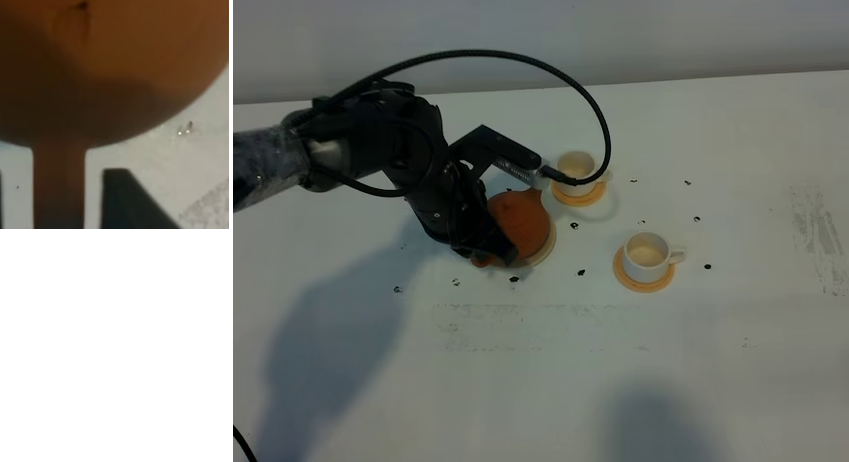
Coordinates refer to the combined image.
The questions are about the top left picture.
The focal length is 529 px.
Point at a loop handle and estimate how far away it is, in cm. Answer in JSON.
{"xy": [61, 202], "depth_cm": 10.6}
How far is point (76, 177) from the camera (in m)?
0.107
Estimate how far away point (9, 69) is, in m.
0.097
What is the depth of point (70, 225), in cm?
10.8
